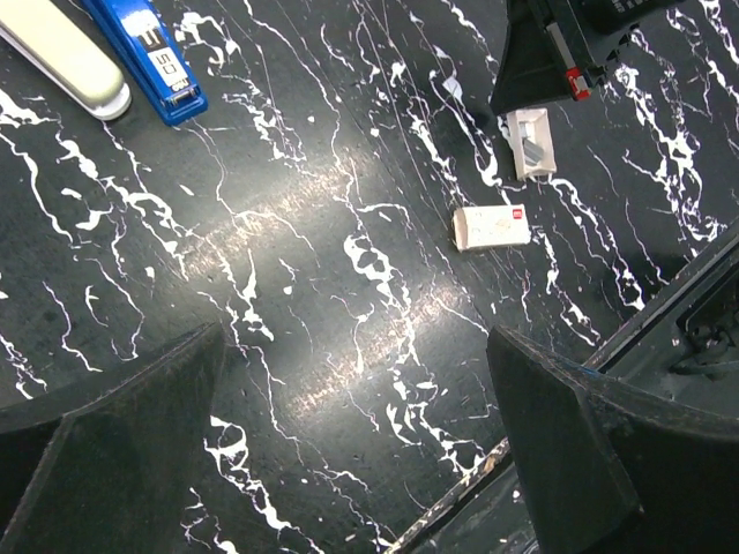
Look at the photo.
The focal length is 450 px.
If I'm looking through this camera, how far away is the surface at <383, 133>? 345 millimeters.
What is the true 3D distance from the surface at <383, 133> to the surface at <713, 155>? 343 millimeters.
What's the range from the camera to the surface at <453, 238>? 356 millimeters.
From the camera, how far is the surface at <713, 155>? 440 millimeters.
For this image, determine the depth of the surface at <465, 461>. 349 millimeters.
